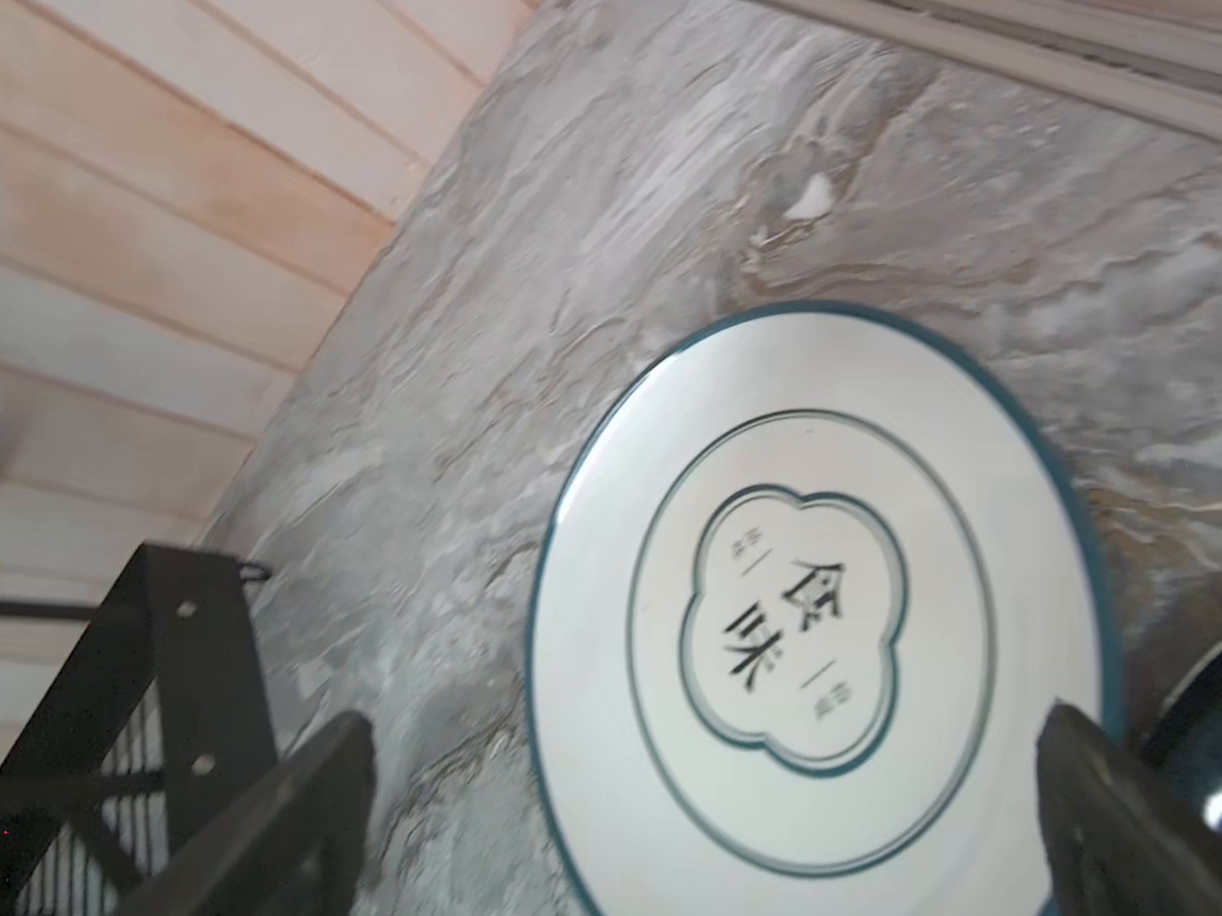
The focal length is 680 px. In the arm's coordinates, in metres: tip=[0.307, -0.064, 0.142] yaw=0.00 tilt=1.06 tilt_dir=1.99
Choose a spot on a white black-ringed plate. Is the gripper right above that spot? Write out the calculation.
White black-ringed plate: pixel (819, 635)
Where the gripper would land: (967, 729)
Error right in the image: about -0.043 m
Error up in the image: about 0.026 m
Image right, in the arm's axes = (cos(yaw), sin(yaw)) = (cos(0.00), sin(0.00)) = (1.000, 0.000)
Image up, in the arm's axes = (-sin(yaw), cos(yaw)) = (0.000, 1.000)
Move = error right * image right + error up * image up = -0.043 * (1.000, 0.000) + 0.026 * (0.000, 1.000) = (-0.043, 0.026) m
Goal = tip + move = (0.307, -0.064) + (-0.043, 0.026) = (0.264, -0.038) m
Distance to move = sqrt((-0.043)^2 + 0.026^2) = 0.050 m
Lined up (within 0.02 m)? 0.050 >= 0.02, so no
